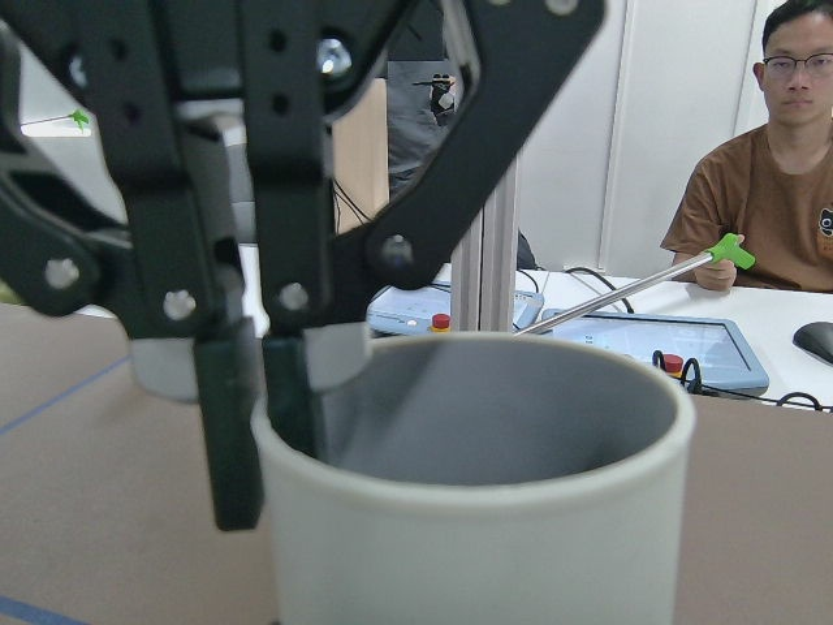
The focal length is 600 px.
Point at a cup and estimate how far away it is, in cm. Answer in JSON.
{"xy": [447, 469], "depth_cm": 17.3}
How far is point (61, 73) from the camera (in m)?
0.100
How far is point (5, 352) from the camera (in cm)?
70.9
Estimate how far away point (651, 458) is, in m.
0.101
